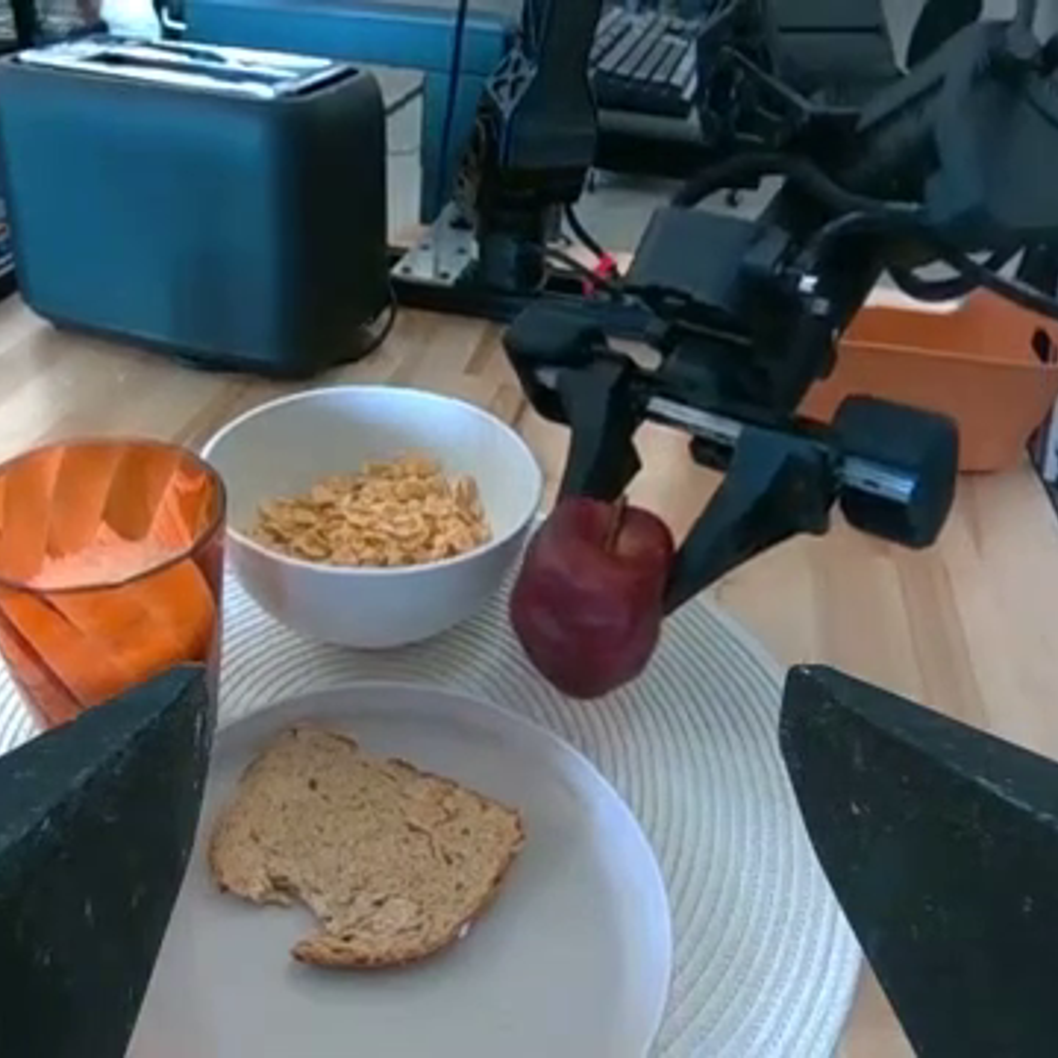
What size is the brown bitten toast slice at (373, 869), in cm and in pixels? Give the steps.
Actual size ≈ 9.5 cm
Endpoints: (234, 799), (473, 919)
Size in pixels = √((473 - 234)² + (919 - 799)²) = 267 px
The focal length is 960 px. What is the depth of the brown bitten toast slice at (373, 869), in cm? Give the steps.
Depth = focal length · actual size / size in pixels = 960 · 9.5 / 267 = 34.2 cm
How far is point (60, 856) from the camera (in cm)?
7.1
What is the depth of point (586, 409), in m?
0.386
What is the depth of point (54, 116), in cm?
57.7
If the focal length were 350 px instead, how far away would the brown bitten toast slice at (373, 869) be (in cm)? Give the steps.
Depth = focal length · actual size / size in pixels = 350 · 9.5 / 267 = 12.5 cm
